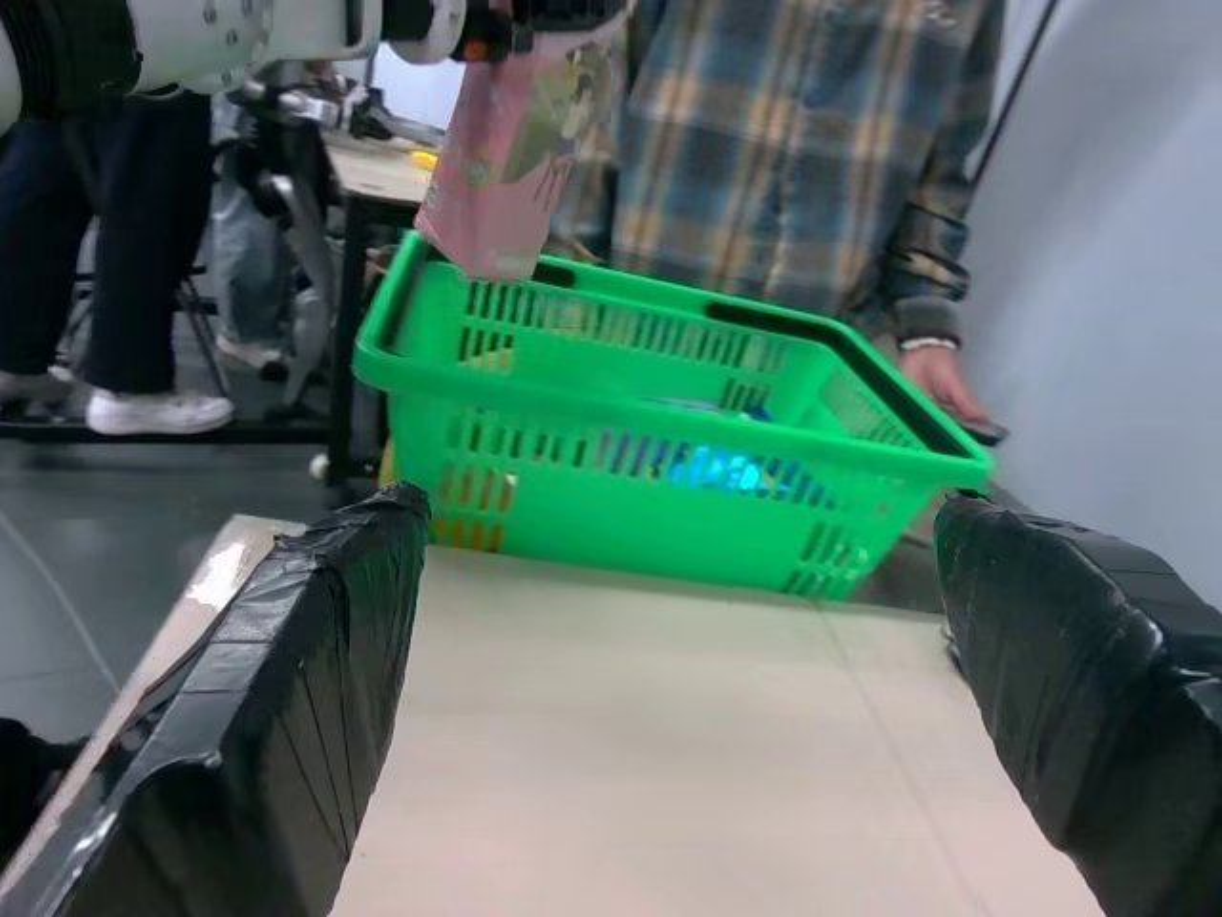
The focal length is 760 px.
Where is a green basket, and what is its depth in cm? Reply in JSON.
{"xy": [650, 449], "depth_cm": 47.9}
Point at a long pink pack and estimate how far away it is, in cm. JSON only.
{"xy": [512, 149], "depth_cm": 43.6}
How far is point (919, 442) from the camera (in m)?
0.523
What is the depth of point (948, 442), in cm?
50.3
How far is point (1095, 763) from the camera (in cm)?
6.9
